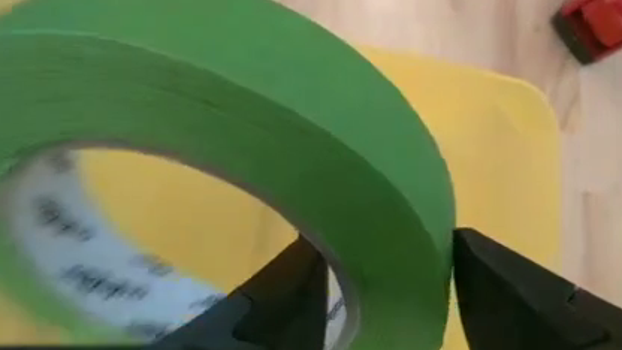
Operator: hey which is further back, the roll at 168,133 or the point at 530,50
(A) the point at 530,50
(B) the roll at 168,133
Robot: A
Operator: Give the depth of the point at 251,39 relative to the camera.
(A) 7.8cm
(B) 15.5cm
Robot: A
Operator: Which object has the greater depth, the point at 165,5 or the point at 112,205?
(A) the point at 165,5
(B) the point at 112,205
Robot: B
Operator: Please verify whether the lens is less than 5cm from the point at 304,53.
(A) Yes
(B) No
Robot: B
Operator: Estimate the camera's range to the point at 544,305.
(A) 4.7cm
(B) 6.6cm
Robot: B
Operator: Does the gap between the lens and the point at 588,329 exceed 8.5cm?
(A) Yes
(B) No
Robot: B
